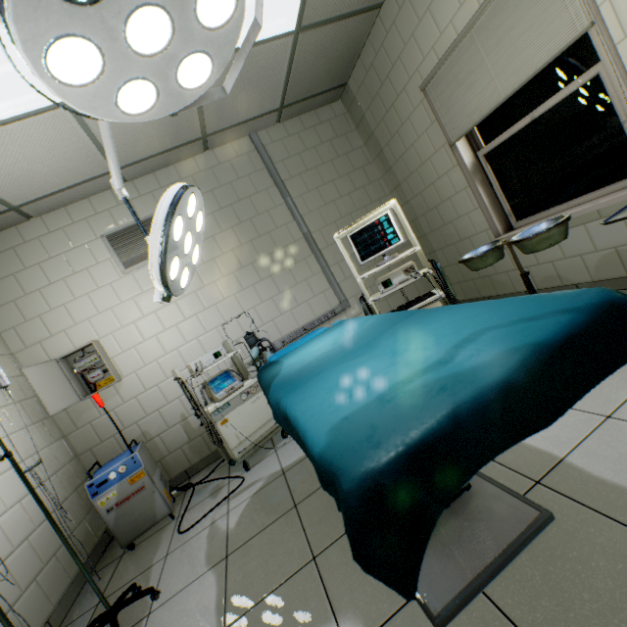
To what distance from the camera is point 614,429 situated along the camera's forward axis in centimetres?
140

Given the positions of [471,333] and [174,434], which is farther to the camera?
[174,434]

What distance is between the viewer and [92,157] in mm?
2963

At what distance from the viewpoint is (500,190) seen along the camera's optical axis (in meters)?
3.11

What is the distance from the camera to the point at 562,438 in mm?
1496

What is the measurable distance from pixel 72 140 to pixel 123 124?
1.44ft

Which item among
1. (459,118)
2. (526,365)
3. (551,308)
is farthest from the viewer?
(459,118)

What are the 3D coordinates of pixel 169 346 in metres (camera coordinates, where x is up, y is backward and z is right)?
(-0.38, -3.61, -1.65)

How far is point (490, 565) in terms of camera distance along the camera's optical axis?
1.11 meters

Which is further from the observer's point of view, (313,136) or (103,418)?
(313,136)

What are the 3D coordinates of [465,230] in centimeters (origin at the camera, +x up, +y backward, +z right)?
(95, -358, 174)

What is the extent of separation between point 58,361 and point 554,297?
4044mm

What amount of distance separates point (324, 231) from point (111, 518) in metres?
3.66

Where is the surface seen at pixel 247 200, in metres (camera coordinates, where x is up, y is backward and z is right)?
(1.42, -3.93, -0.83)

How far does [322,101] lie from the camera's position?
162 inches

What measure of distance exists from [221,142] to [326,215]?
1.55 metres

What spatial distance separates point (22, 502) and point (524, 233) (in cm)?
439

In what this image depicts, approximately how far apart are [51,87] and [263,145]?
139 inches

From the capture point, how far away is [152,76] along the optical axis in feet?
3.13

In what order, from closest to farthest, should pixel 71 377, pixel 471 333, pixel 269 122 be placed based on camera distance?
pixel 471 333
pixel 71 377
pixel 269 122

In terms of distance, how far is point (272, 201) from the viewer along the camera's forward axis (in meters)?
4.00

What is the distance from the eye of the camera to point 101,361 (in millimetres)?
3412

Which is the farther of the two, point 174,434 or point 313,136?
point 313,136
